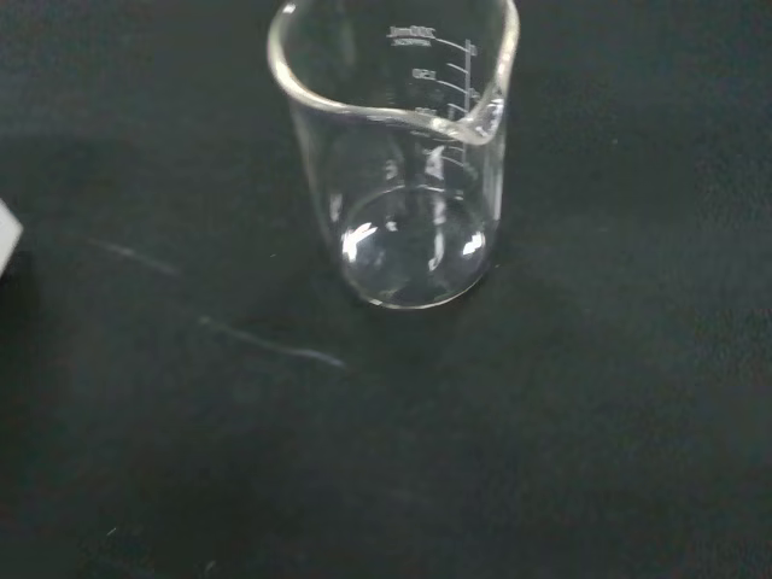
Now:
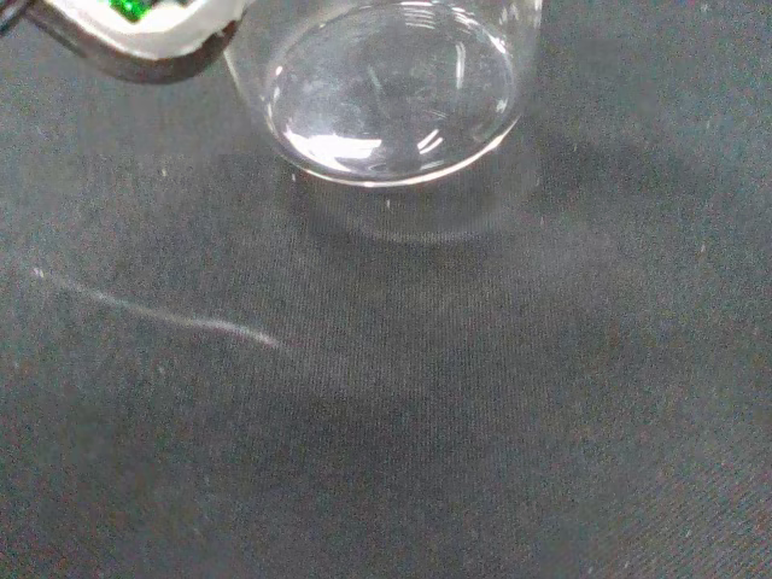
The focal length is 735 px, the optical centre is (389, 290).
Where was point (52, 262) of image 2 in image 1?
[213, 313]
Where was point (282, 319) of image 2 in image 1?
[347, 351]
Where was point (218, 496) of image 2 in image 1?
[316, 448]
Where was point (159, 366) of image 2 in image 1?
[280, 377]
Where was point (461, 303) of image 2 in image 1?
[447, 344]
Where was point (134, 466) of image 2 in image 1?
[271, 431]
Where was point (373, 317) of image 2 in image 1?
[398, 352]
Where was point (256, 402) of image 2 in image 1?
[334, 398]
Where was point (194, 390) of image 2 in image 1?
[300, 391]
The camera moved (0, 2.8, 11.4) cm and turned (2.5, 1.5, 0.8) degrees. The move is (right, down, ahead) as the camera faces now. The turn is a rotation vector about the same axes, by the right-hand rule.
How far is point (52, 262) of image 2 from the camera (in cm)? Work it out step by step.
Match in image 1: (213, 313)
Lens distortion: small
Without the rotation = (213, 313) rotated by (-2.5, -1.5, -0.8) degrees = (193, 348)
Shift in x = 193 - 52 = 141 px
Pixels from centre = 193 - 389 = -196 px
Depth = (focal length * move right - pixels from centre * move ahead) / shift = (735 * 0 - (-196) * 11.4) / 141 = (0 - (-2234.4)) / 141 = 2234.4 / 141 = 15.8 cm
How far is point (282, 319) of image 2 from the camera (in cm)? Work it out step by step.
Match in image 1: (347, 351)
Lens distortion: small
Without the rotation = (347, 351) rotated by (-2.5, -1.5, -0.8) degrees = (329, 384)
Shift in y = 384 - 319 = 65 px
Pixels from centre = 384 - 290 = 94 px
Depth = (focal length * move down - pixels from centre * move ahead) / shift = (735 * 2.8 - 94 * 11.4) / 65 = (2058 - 1071.6) / 65 = 986.4 / 65 = 15.2 cm
